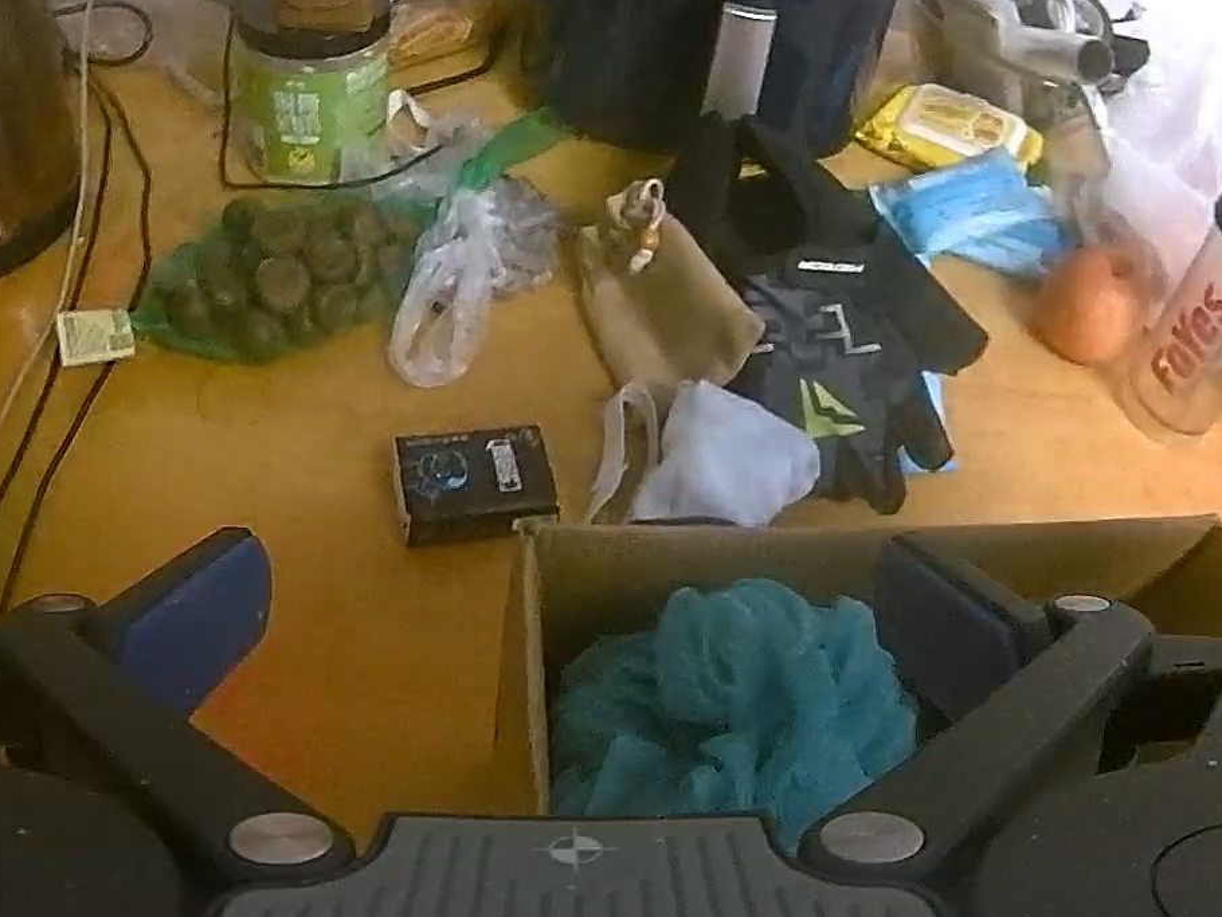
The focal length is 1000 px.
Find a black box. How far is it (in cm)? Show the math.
Position in the image: (458, 482)
Edge pixels: (398, 492), (553, 474)
Apparent span = sqrt((553 - 398)^2 + (492 - 474)^2) = 156 px
Physical span ≈ 7.1 cm
Depth = focal length * physical span / apparent span = 1000 * 7.1 / 156 = 45.5 cm
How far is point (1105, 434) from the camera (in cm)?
55.1
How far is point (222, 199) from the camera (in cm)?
59.2
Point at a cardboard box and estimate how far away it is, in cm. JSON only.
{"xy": [584, 584], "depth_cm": 28.8}
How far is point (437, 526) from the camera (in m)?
0.434
